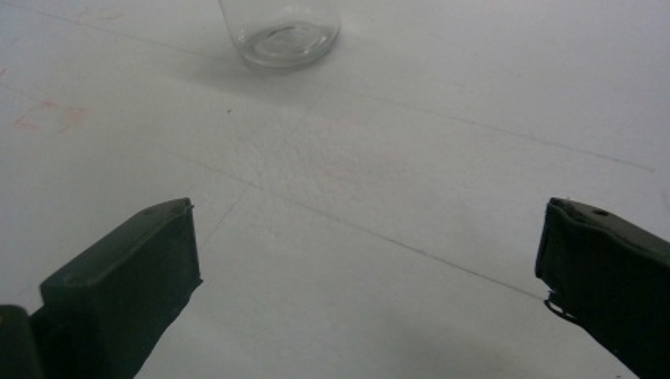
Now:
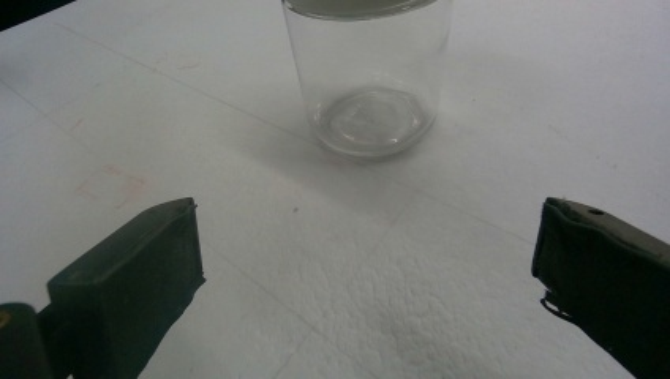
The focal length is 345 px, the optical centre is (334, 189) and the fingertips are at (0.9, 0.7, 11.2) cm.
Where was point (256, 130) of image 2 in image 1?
[187, 60]
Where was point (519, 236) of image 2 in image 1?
[406, 105]
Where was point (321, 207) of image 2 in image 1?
[250, 106]
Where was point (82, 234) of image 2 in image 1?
[30, 155]
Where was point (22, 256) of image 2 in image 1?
out of view
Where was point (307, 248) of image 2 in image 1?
[241, 135]
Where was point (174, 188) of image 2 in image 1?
[115, 111]
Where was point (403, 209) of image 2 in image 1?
[317, 99]
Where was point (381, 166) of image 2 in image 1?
[298, 73]
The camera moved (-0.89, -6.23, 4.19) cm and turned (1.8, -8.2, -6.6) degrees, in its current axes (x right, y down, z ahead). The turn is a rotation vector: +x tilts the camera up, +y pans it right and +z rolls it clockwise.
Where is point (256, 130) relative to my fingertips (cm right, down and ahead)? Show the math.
Match in image 1: (187, 60)
Lens distortion: small
Without the rotation = (187, 60) rotated by (-1.8, 8.2, 6.6) degrees = (258, 65)
Parallax in y = 65 − 130 = -65 px
Pixels from centre = 65 − 189 = -124 px
Depth = (focal length × move down − pixels from centre × move ahead) / parallax = (345 × (-6.23) − (-124) × 4.19) / (-65) = (-2149.35 − (-519.56)) / (-65) = -1629.79 / (-65) = 25.1 cm
Right of the camera = (x − centre x) × depth / focal length = (256 − 334) × 25.1 / 345 = -5.7 cm
Down from the camera = (y − centre y) × depth / focal length = (130 − 189) × 25.1 / 345 = -4.3 cm
Offset = (right, down, depth) − fingertips = (-5.7, -4.3, 25.1) − (0.9, 0.7, 11.2) = (-6.6, -5.0, 13.9) cm
Between the fingers? no
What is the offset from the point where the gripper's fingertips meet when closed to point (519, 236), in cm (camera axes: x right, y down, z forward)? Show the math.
Match in image 1: (406, 105)
Lens distortion: small
Without the rotation = (406, 105) rotated by (-1.8, 8.2, 6.6) degrees = (468, 125)
Parallax in y = 125 − 236 = -111 px
Pixels from centre = 125 − 189 = -64 px
Depth = (focal length × move down − pixels from centre × move ahead) / parallax = (345 × (-6.23) − (-64) × 4.19) / (-111) = (-2149.35 − (-268.16)) / (-111) = -1881.19 / (-111) = 16.9 cm
Right of the camera = (x − centre x) × depth / focal length = (519 − 334) × 16.9 / 345 = 9.1 cm
Down from the camera = (y − centre y) × depth / focal length = (236 − 189) × 16.9 / 345 = 2.3 cm
Offset = (right, down, depth) − fingertips = (9.1, 2.3, 16.9) − (0.9, 0.7, 11.2) = (8.2, 1.6, 5.7) cm
Between the fingers? no
